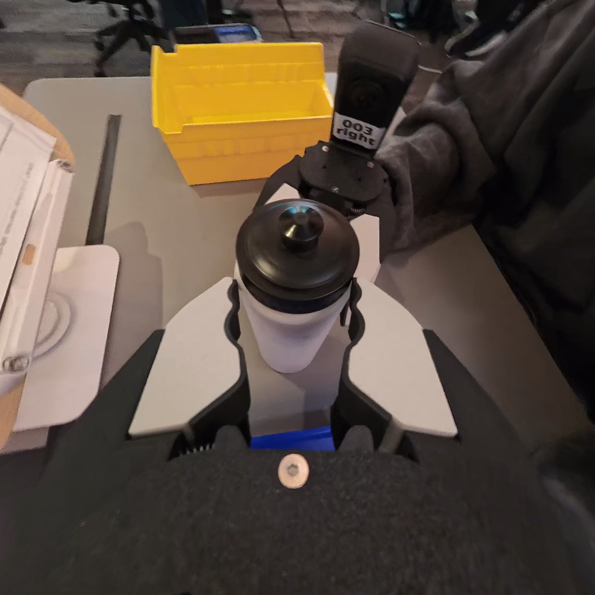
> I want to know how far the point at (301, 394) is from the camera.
Its depth is about 29.0 cm.
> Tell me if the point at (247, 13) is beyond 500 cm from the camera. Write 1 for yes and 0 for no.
0
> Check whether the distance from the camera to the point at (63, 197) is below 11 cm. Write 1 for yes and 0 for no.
0
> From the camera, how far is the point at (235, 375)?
Around 7.3 cm.
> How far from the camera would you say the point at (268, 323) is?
Looks like 14.5 cm.
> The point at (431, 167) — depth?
I'd say 34.5 cm.
